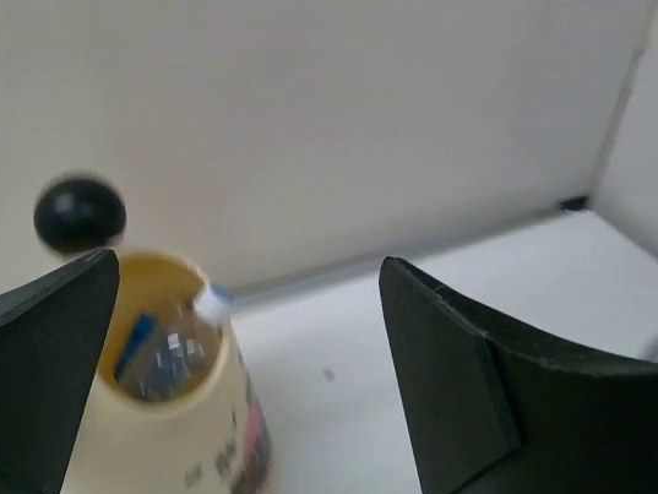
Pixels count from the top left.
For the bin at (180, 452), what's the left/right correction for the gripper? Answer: The arm's lateral step to align the jaws with the bin is 58 mm to the left.
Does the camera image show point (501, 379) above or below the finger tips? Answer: In the camera image, point (501, 379) is below the finger tips.
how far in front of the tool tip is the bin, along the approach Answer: The along-axis distance from the fingertips to the bin works out to 5 mm.
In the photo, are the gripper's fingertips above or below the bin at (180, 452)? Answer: The gripper's fingertips appear above the bin at (180, 452) in the photo.
